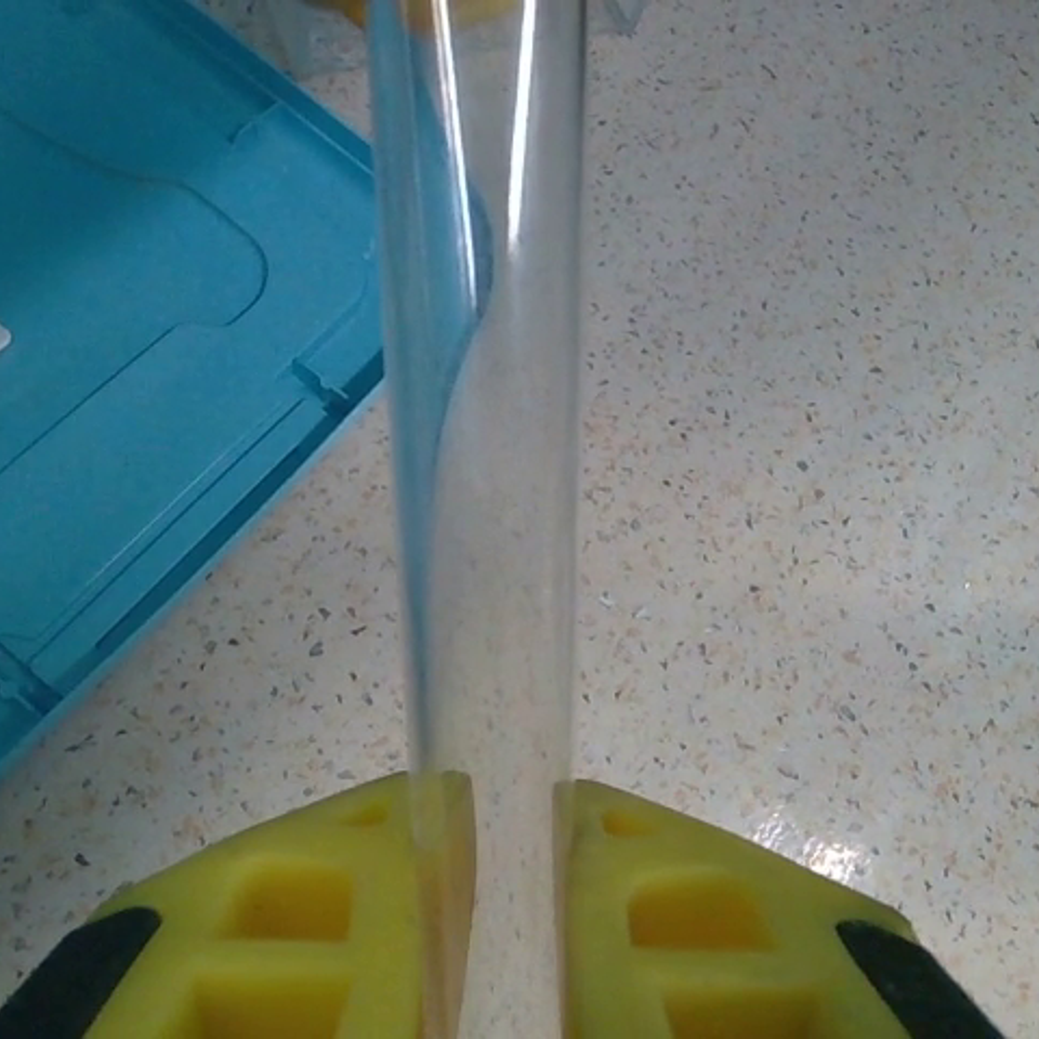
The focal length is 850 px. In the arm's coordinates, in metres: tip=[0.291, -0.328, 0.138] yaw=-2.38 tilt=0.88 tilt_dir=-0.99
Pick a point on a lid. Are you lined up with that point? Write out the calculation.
Lid: at (85, 275)
Where the gripper would land if it went straight down: (393, 846)
Gap right in the image ≈ -0.095 m
Gap up in the image ≈ 0.149 m
Image right, in the arm's axes = (cos(yaw), sin(yaw)) = (cos(-2.38), sin(-2.38)) = (-0.724, -0.690)
Image up, in the arm's axes = (-sin(yaw), cos(yaw)) = (0.690, -0.724)
Move = gap right × image right + gap up × image up = -0.095 × (-0.724, -0.690) + 0.149 × (0.690, -0.724) = (0.172, -0.042) m
Goal = tip + move = (0.291, -0.328) + (0.172, -0.042) = (0.463, -0.370) m
Distance to move = √(0.172² + (-0.042)²) = 0.177 m
Lined up (within 0.02 m)? 0.177 ≥ 0.02, so no
